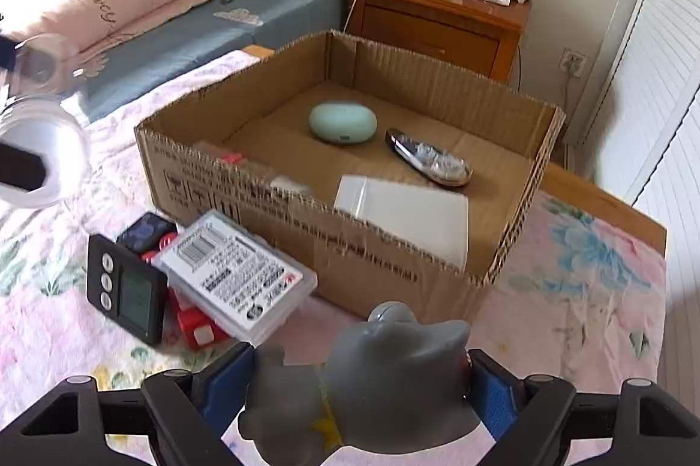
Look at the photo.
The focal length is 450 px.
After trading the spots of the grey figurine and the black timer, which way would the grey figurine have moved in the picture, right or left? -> left
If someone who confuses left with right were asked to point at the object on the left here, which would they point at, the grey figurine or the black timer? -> the grey figurine
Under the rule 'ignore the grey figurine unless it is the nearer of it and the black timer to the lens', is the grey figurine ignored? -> no
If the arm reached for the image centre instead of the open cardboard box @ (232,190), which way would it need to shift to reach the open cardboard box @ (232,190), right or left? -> left
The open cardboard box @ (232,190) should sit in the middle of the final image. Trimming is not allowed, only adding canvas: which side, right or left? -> left
